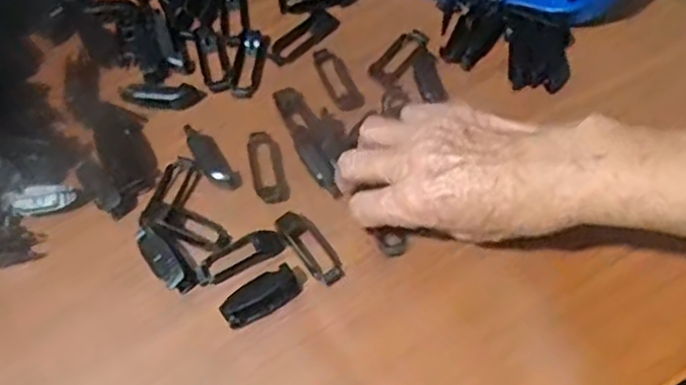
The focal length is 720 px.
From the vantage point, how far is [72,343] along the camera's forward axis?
0.439 m

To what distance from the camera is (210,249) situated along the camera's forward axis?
1.493 feet

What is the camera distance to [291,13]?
1.800ft

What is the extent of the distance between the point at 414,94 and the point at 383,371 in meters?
0.195

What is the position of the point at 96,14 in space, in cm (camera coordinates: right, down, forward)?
(-19.2, -13.9, 55.9)

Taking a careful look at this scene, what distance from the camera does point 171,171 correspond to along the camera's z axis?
48.5 cm

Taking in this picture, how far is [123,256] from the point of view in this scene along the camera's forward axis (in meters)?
0.460

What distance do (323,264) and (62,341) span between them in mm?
168

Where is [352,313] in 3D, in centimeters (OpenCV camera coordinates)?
(0.5, 7.3, 43.1)

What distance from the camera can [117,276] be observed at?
0.456m

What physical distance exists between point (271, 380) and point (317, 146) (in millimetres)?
159

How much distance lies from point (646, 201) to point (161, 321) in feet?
0.928

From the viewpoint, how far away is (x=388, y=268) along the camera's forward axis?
0.441m

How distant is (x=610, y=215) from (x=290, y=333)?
195 mm

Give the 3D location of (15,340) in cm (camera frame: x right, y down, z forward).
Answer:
(-20.4, 9.3, 44.5)

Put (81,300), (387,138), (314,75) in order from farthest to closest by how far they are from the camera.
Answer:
(314,75)
(81,300)
(387,138)

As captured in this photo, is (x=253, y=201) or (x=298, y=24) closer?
(x=253, y=201)

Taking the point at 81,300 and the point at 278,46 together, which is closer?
the point at 81,300

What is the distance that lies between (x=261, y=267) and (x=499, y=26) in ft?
0.813

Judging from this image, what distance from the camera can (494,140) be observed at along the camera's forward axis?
1.237ft

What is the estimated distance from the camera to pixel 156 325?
1.432 ft

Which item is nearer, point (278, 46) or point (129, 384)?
point (129, 384)

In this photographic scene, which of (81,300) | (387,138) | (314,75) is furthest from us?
(314,75)
